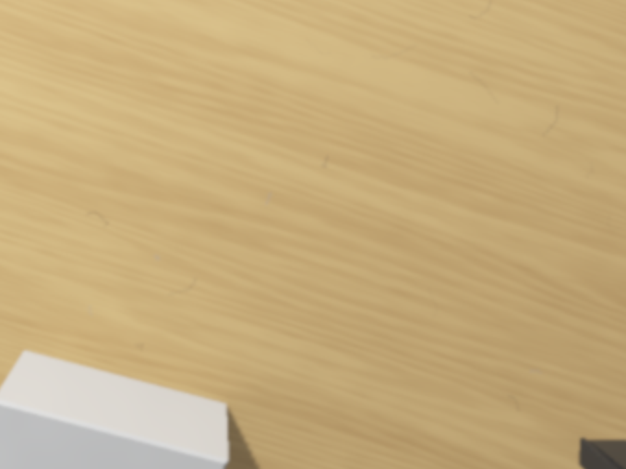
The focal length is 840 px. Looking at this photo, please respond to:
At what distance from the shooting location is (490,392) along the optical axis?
26.1 cm

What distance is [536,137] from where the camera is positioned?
0.245m

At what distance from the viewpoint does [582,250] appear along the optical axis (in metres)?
0.254

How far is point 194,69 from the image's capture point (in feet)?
0.754

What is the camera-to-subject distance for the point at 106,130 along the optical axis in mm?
230

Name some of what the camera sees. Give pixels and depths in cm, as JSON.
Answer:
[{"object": "box", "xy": [102, 456], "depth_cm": 21.3}]

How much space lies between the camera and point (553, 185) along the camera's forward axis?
0.816ft
